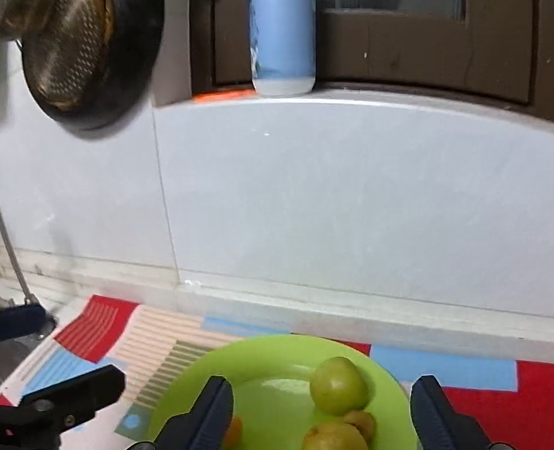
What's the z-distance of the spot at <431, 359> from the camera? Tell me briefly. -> The spot at <431, 359> appears at a camera distance of 30.5cm.
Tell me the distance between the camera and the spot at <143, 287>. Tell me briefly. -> The spot at <143, 287> sits 41.8cm from the camera.
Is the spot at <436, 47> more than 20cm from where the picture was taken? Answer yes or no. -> yes
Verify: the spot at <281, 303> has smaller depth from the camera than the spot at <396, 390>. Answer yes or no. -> no
